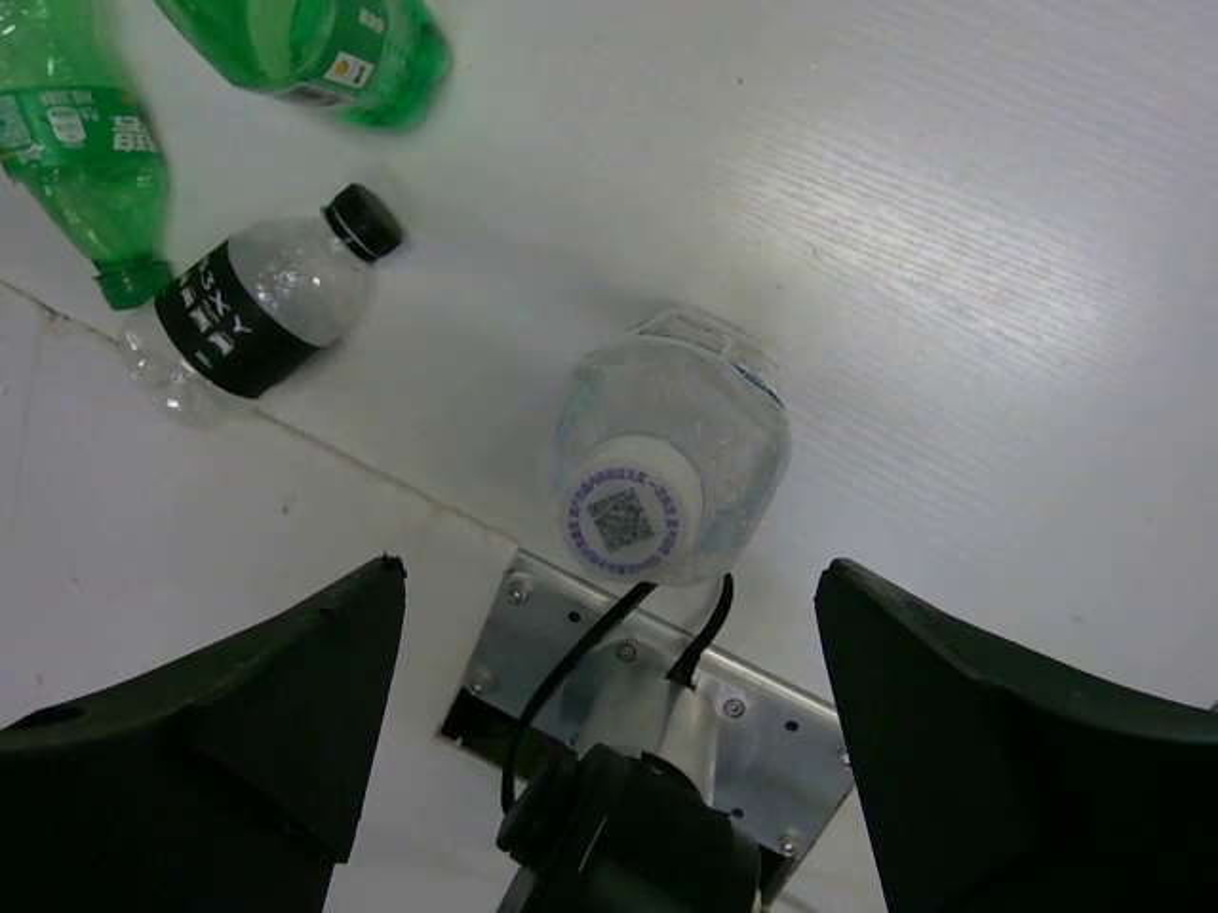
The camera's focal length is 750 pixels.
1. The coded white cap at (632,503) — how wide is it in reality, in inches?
1.2 inches wide.
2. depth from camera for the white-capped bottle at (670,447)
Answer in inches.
Around 6.6 inches.
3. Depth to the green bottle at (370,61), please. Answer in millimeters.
The camera is 265 millimeters from the green bottle at (370,61).
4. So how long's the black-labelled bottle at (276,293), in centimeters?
Somewhere around 13.5 centimeters.
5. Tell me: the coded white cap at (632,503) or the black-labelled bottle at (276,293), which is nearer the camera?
the coded white cap
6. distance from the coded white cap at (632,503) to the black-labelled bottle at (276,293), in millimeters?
Estimated: 233 millimeters.
